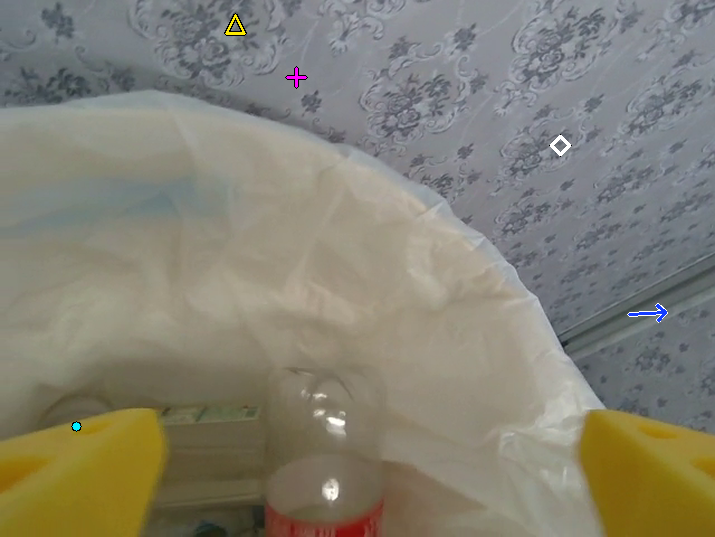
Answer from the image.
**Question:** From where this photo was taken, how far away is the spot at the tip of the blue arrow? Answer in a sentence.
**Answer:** The depth is 0.63 m.

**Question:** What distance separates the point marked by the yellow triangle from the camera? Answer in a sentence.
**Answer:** I'd say 0.20 m.

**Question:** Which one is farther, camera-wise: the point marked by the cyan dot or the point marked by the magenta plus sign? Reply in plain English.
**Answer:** The point marked by the magenta plus sign, I'd say.

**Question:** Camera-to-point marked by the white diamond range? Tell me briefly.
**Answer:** Looks like 0.31 m.

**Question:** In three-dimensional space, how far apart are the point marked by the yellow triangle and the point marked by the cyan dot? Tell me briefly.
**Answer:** approx 0.18 m

